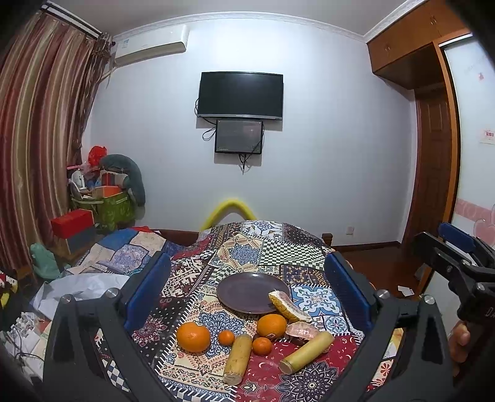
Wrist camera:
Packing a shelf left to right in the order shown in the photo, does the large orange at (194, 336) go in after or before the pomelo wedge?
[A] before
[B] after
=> A
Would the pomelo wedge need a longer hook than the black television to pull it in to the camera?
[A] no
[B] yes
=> A
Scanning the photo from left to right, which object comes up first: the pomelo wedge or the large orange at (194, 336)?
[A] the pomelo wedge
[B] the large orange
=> B
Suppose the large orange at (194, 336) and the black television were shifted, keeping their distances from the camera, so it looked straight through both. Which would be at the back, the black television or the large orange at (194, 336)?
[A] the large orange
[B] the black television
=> B
